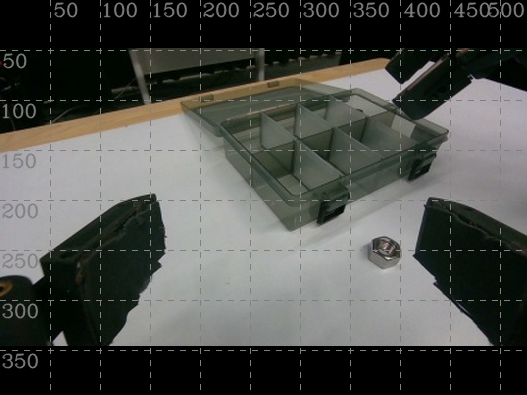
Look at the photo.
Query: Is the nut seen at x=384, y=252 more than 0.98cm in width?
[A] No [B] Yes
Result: [B]
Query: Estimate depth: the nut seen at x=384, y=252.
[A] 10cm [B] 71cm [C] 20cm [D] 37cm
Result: [C]
